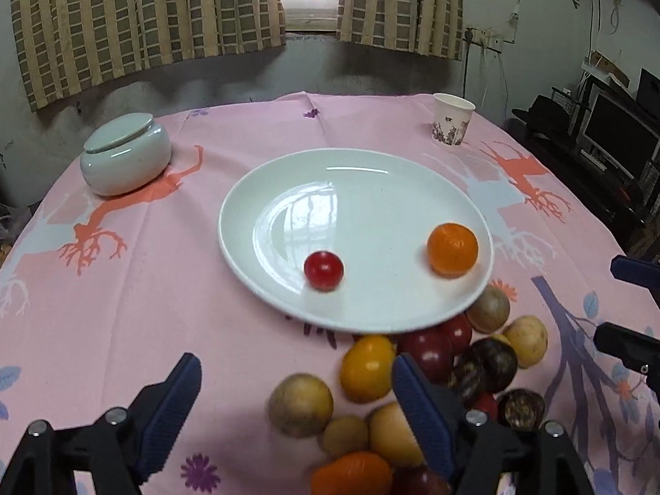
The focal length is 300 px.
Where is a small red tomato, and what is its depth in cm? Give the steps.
Pixel: (323, 269)
Opposite edges: (323, 250), (323, 291)
Size in pixels = 291 - 250 = 41 px
True size ≈ 3.0 cm
Distance = focal length · true size / size in pixels = 300 · 3.0 / 41 = 22.0 cm
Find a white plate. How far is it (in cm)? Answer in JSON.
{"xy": [369, 207], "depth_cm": 30.5}
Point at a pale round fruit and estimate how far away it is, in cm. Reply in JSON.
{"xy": [301, 401], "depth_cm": 16.2}
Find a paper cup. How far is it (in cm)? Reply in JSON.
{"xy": [453, 110], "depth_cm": 36.1}
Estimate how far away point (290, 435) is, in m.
0.165
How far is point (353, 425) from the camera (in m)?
0.156
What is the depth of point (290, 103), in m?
0.527
